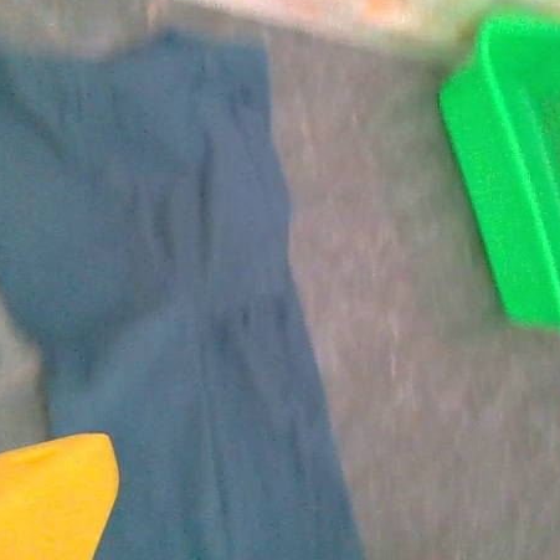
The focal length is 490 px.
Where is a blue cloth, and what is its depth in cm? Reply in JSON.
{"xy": [122, 186], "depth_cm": 35.0}
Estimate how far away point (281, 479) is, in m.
0.384
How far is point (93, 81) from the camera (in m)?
0.350
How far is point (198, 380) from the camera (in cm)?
35.9
